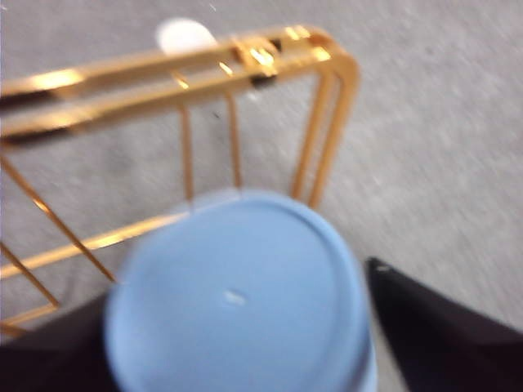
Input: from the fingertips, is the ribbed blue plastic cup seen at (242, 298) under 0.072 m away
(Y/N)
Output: Y
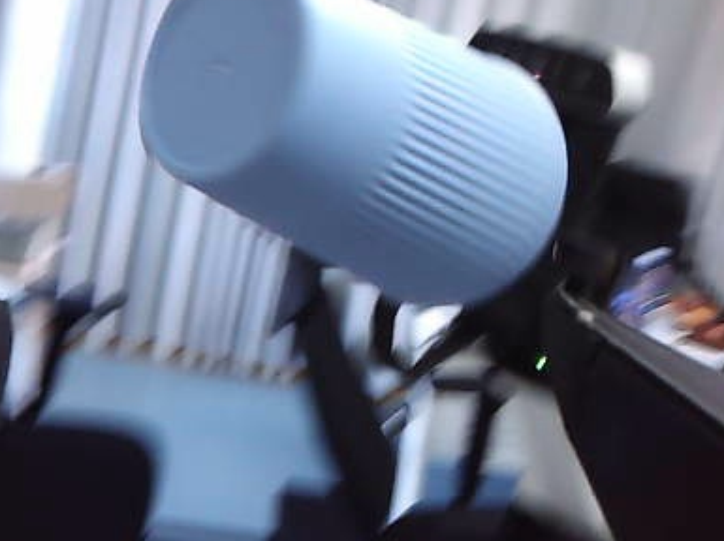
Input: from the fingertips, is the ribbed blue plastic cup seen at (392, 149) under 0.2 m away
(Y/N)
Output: Y
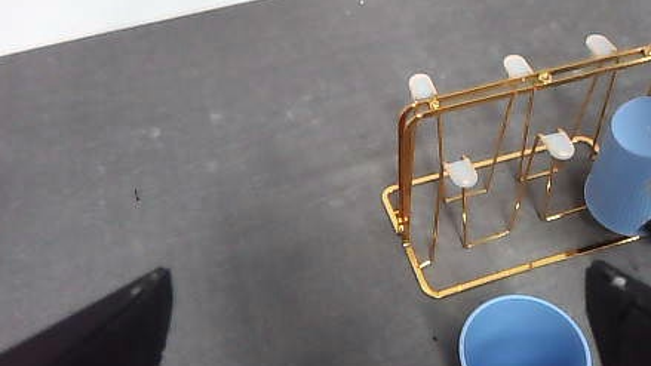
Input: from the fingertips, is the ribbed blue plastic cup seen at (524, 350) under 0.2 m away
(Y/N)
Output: N
